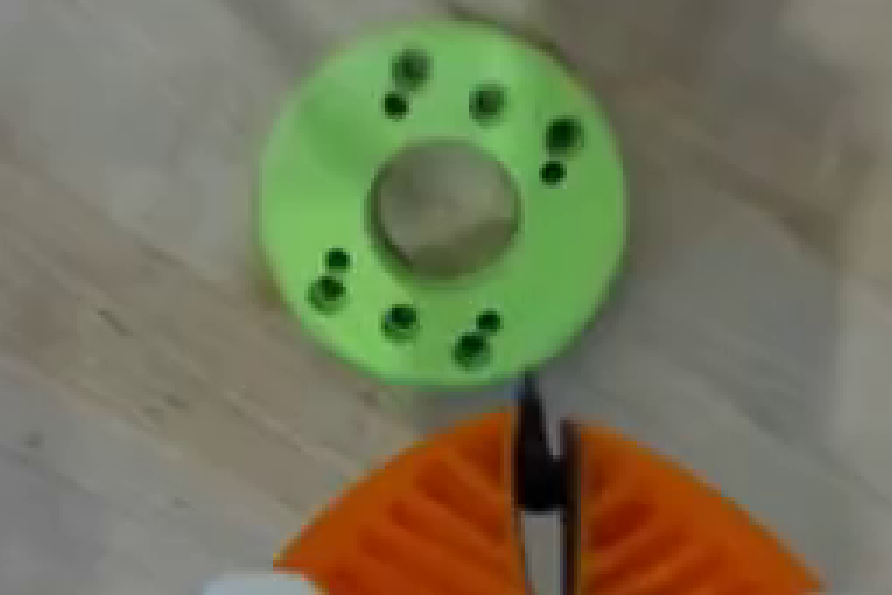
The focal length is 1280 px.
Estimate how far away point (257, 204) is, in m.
0.31
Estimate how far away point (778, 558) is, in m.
0.17
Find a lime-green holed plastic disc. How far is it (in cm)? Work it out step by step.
Position in the image: (435, 82)
Edges: (260, 204), (624, 204)
Size in the image = 624 - 260 = 364 px
Actual size ≈ 8.7 cm
Distance from the camera = focal length * actual size / size in the image = 1280 * 8.7 / 364 = 30.6 cm
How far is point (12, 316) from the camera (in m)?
0.33
